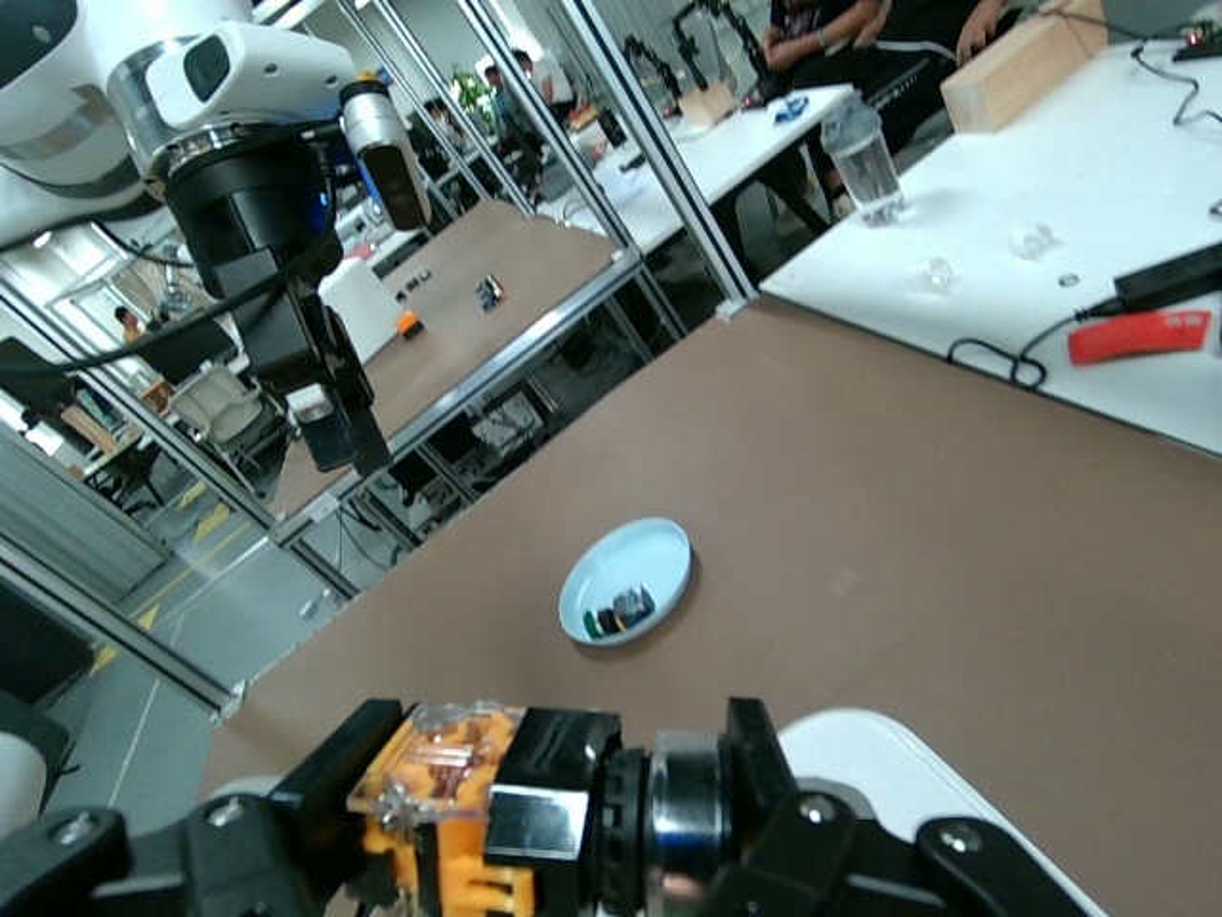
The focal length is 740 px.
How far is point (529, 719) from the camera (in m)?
0.14
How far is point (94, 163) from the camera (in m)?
0.39
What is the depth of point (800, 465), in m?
0.89
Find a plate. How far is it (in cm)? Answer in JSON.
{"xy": [646, 553], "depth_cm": 92.0}
